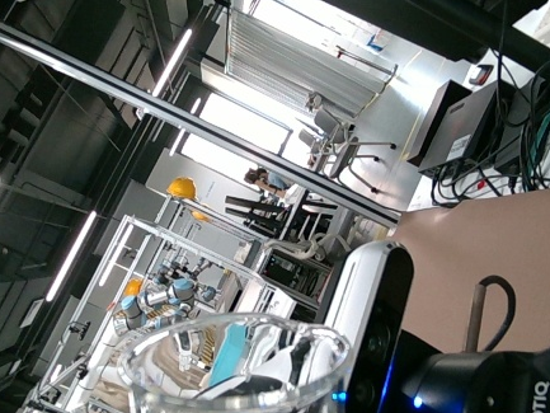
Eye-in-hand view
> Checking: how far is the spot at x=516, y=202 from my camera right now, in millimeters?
Approx. 779 mm.
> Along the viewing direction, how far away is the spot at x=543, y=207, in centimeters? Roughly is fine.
Approx. 71 cm.
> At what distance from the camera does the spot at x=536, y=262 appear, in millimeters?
Approx. 658 mm.
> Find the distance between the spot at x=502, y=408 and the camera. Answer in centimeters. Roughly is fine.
Approx. 17 cm.
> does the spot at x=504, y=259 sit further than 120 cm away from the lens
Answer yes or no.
No.
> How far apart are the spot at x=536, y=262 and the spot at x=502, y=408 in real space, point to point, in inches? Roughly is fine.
Approx. 22 in.
